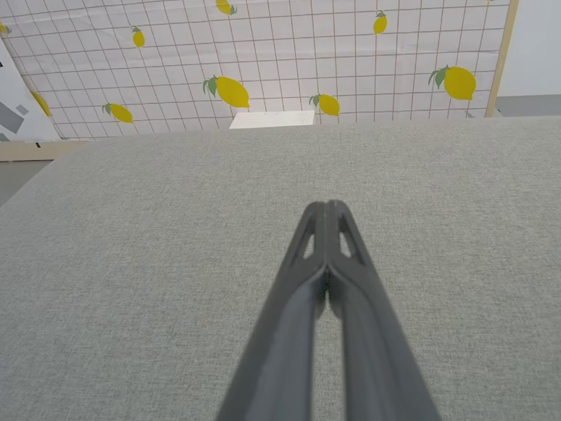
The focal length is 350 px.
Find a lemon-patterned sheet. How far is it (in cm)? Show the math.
Location: (170, 34)
Opposite edges: (3, 38), (501, 38)
Apparent size = 501 - 3 = 498 px
Real size ≈ 127.1 cm
Depth = focal length · real size / apparent size = 350 · 127.1 / 498 = 89.3 cm
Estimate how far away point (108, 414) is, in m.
0.196
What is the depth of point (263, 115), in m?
0.977
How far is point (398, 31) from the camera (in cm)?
83.1
